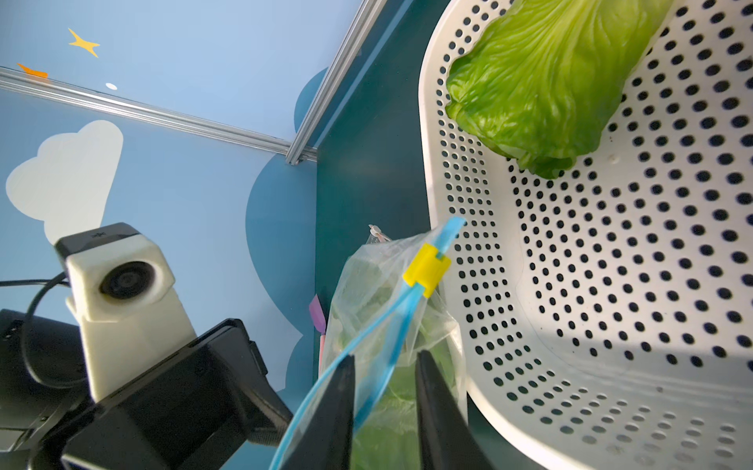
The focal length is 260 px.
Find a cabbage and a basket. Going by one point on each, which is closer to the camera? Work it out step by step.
Cabbage: at (534, 87), depth ≈ 16.8 cm
Basket: at (597, 286), depth ≈ 20.7 cm
Compare the depths: 16.8 < 20.7
Closer to the camera: cabbage
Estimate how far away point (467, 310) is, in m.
0.229
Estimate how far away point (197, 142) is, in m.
0.767
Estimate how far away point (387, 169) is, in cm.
49.2
